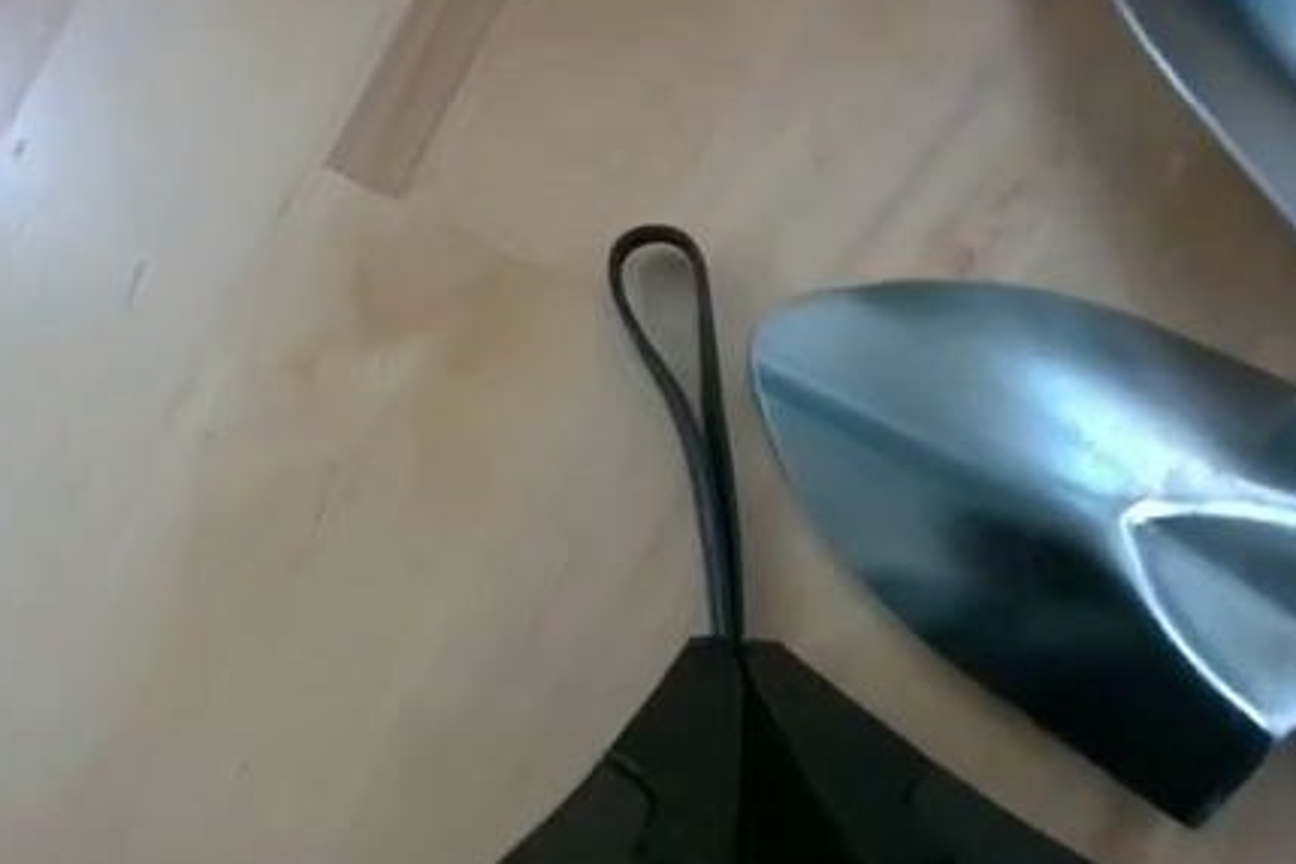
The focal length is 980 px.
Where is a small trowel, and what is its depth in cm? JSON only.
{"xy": [1113, 512], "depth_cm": 9.5}
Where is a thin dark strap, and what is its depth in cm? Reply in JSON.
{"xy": [705, 436], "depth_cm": 10.8}
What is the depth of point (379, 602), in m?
0.111
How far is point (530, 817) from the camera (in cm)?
10.7
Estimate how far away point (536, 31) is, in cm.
11.7
